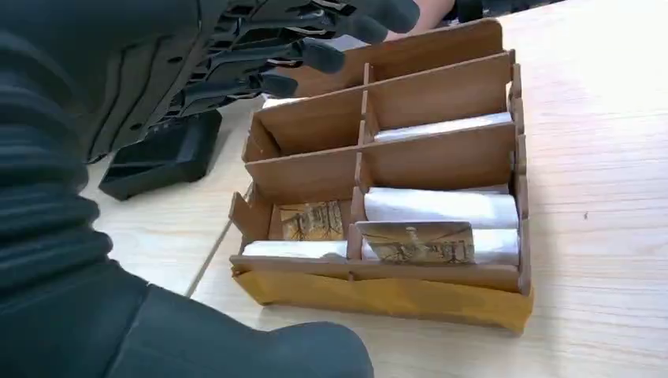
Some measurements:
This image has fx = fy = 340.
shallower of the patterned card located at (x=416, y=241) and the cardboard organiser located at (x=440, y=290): the patterned card
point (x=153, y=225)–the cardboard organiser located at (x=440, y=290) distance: 15 inches
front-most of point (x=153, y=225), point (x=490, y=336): point (x=490, y=336)
